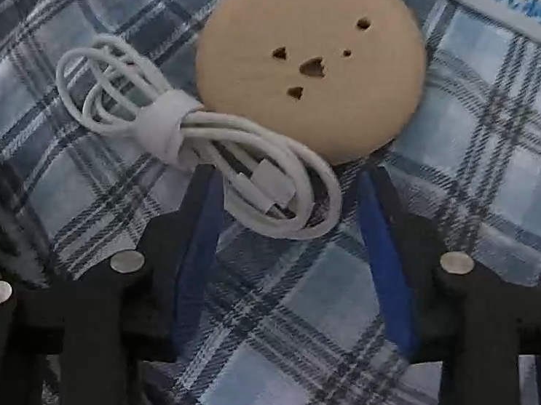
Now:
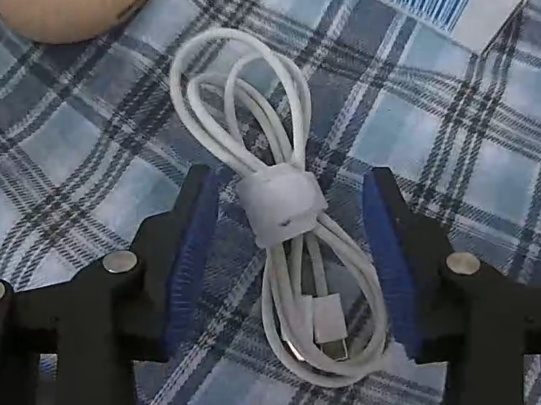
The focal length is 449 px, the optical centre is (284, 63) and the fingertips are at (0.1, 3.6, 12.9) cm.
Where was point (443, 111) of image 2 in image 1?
out of view
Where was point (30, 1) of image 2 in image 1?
[268, 112]
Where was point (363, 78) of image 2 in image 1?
out of view
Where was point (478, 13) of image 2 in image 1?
out of view
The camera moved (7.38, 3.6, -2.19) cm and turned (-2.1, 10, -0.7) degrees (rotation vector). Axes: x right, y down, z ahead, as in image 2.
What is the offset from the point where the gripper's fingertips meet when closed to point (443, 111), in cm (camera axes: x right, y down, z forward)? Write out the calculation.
Match in image 1: out of view, so can't triangulate
Estimated depth: about 15.5 cm
Right of the camera: about 5.8 cm
Down from the camera: about 1.8 cm
Offset = (right, down, depth) - fingertips = (5.8, 1.8, 15.5) - (0.1, 3.6, 12.9) = (5.7, -1.8, 2.6) cm
Between the fingers? no
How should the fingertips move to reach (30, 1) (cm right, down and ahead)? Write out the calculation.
Match in image 1: (268, 112)
Lens distortion: too large to triangulate
Estimated depth: about 16.1 cm
Right of the camera: about -10.4 cm
Down from the camera: about -2.5 cm
Offset = (right, down, depth) - fingertips = (-10.4, -2.5, 16.1) - (0.1, 3.6, 12.9) = (-10.5, -6.1, 3.2) cm
Between the fingers? no
